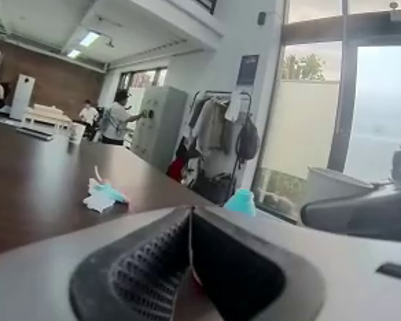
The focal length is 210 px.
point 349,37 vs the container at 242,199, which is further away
Point 349,37.
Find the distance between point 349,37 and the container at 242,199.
About 279 centimeters.
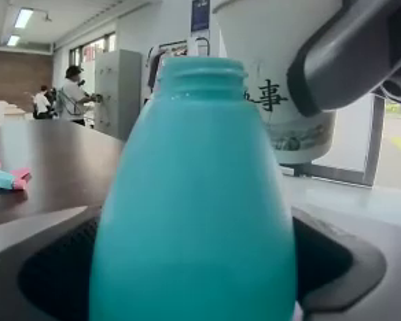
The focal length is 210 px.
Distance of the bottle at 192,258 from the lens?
About 6 centimeters.
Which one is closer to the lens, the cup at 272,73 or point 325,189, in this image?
The cup at 272,73.
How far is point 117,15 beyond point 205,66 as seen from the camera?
About 285 centimeters.
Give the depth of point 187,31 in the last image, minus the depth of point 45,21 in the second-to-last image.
-77 centimeters.
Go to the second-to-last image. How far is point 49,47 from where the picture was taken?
About 420 centimeters.
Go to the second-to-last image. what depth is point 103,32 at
About 349 centimeters.
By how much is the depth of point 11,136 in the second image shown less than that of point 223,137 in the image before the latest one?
223 centimeters.
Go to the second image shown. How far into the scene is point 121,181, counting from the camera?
About 7 centimeters.
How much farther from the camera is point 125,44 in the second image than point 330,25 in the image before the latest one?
97 centimeters.
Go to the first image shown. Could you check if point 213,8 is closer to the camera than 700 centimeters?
Yes.
